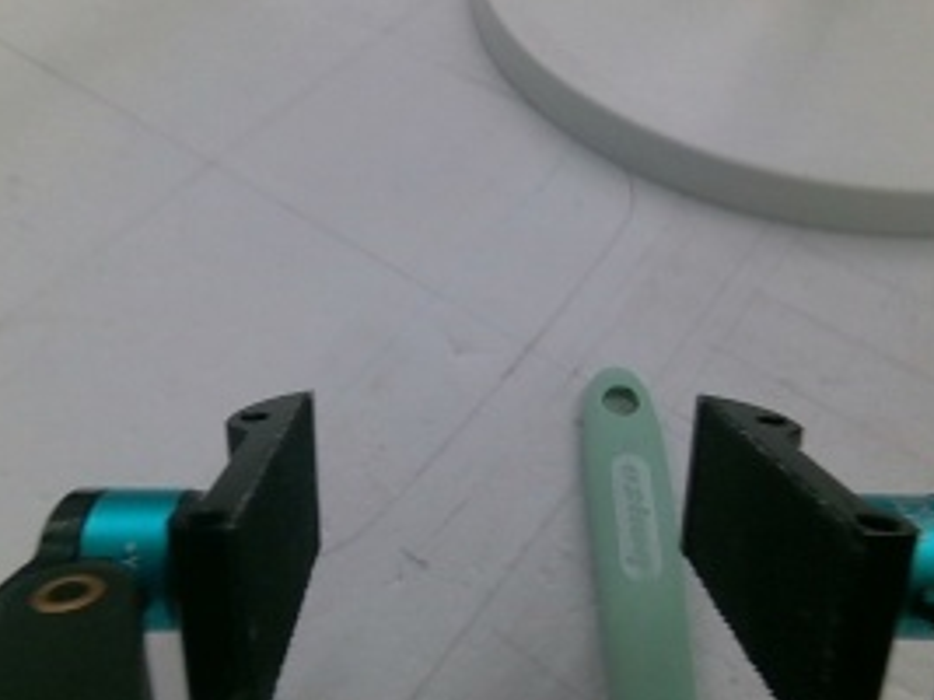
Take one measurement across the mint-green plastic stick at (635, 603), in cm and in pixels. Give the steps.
Physical size ≈ 1.5 cm
Endpoints: (598, 608), (685, 598)
Apparent size = √((685 - 598)² + (608 - 598)²) = 88 px
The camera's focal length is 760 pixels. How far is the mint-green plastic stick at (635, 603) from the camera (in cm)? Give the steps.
Distance = focal length · physical size / apparent size = 760 · 1.5 / 88 = 13.0 cm
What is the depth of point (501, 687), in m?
0.129
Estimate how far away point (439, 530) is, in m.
0.144
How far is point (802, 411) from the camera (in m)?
0.155
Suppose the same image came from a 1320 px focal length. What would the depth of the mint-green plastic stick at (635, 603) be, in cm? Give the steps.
Distance = focal length · physical size / apparent size = 1320 · 1.5 / 88 = 22.5 cm
